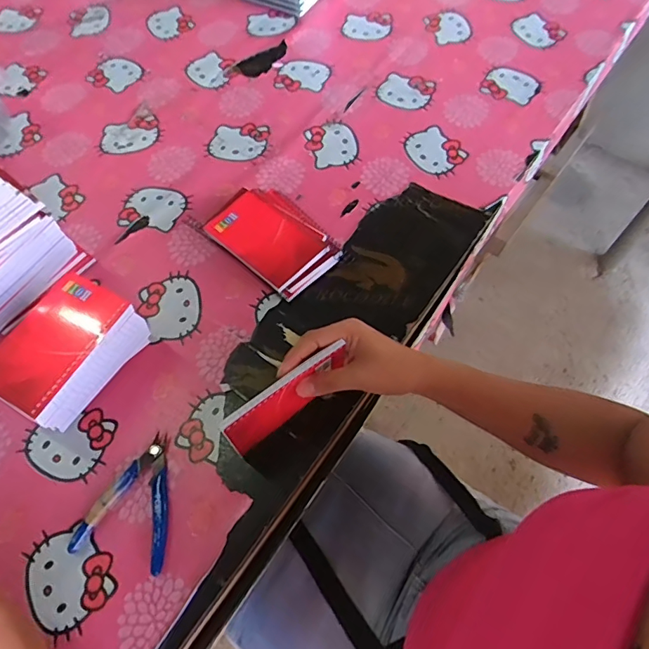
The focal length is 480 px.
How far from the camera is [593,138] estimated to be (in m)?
1.953

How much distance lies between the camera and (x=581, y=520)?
1.000ft

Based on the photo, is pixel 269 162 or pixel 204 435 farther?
pixel 269 162

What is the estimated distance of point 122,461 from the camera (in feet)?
1.574

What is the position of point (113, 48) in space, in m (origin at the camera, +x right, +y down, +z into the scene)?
(-0.349, -0.456, 0.790)

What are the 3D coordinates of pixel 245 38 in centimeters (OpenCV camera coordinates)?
(-13.2, -47.5, 79.5)

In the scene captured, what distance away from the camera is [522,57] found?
30.17 inches

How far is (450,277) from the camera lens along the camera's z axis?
576 mm

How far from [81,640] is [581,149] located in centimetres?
224.0

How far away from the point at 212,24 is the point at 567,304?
143.6 centimetres

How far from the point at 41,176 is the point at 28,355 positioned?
34.3 cm

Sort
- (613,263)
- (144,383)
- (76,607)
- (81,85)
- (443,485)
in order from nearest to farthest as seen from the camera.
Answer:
(76,607) < (144,383) < (443,485) < (81,85) < (613,263)

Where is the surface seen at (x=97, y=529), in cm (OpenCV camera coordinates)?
(-21.4, 19.4, 45.1)

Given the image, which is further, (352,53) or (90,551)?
(352,53)

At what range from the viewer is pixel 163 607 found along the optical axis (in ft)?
1.382

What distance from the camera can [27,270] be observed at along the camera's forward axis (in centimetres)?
53.2

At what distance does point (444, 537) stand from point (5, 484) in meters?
0.483

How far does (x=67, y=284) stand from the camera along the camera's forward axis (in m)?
0.480

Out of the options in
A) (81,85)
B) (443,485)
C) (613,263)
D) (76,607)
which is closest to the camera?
(76,607)

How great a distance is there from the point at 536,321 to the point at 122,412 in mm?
1465

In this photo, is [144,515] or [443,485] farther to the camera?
[443,485]

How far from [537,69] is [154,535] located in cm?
83.1

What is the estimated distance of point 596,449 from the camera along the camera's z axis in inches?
17.33
